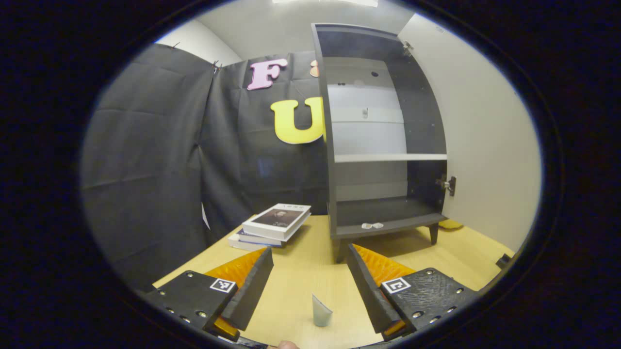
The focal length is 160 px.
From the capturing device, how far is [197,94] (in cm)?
71.6

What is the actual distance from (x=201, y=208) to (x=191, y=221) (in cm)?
11.5

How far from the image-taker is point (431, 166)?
0.394m

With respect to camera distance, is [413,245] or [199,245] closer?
[413,245]

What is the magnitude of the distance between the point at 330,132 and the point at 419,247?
1.619ft

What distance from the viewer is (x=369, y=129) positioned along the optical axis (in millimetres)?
582

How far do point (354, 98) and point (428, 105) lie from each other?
32.2cm

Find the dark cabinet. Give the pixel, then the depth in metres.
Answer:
(383, 145), 0.585 metres

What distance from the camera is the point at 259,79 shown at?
849 mm

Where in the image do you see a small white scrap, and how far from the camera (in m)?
(375,225), 0.360 m

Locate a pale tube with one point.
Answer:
[320,310]

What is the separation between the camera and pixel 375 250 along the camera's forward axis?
41.4cm

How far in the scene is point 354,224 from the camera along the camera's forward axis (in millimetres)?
385

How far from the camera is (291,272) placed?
0.353m

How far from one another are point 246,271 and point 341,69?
0.846 metres

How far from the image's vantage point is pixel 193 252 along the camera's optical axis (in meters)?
0.590

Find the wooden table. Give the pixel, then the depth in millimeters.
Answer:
(310, 261), 402 millimeters

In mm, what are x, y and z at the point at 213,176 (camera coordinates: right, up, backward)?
(-585, 5, -811)

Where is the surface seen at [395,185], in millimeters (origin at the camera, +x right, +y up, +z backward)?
(355, -40, -572)

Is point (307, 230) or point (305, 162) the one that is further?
point (305, 162)

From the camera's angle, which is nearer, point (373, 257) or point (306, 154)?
point (373, 257)
